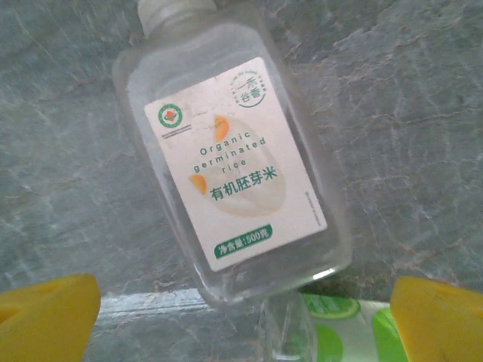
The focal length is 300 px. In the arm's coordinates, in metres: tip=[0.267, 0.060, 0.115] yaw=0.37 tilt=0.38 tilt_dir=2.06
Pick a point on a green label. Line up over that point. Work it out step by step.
Green label: at (339, 332)
Going straight down, the gripper lands at: (250, 244)
Offset right in the image ~ 0.046 m
Offset up in the image ~ -0.049 m
Image right, in the arm's axes = (cos(yaw), sin(yaw)) = (cos(0.37), sin(0.37)) = (0.932, 0.362)
Image up, in the arm's axes = (-sin(yaw), cos(yaw)) = (-0.362, 0.932)
Move = offset right * image right + offset up * image up = 0.046 * (0.932, 0.362) + (-0.049) * (-0.362, 0.932) = (0.061, -0.029) m
Target = tip + move = (0.267, 0.060) + (0.061, -0.029) = (0.328, 0.031) m
Distance to move = sqrt(0.061**2 + (-0.029)**2) = 0.068 m
Lined up before the move (within 0.02 m)? 0.068 >= 0.02, so no
